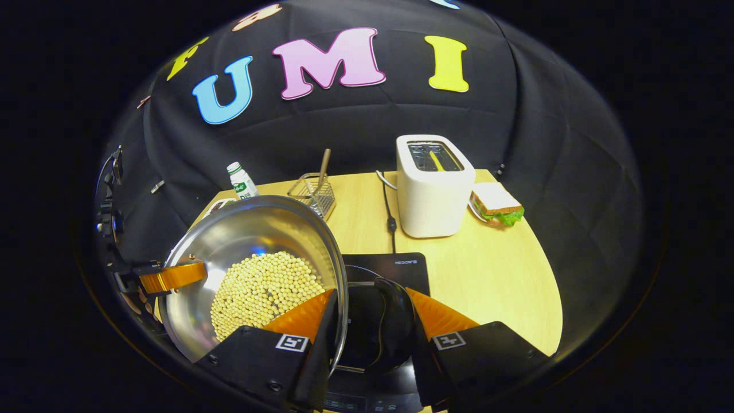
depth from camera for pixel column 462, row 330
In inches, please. about 2.6in
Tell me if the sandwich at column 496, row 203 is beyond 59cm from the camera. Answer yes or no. no
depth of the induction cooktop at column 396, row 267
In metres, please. about 0.276m
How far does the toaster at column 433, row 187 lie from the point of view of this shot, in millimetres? about 272mm
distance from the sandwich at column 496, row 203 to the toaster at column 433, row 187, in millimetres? about 203mm
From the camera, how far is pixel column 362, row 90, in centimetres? about 50.9cm
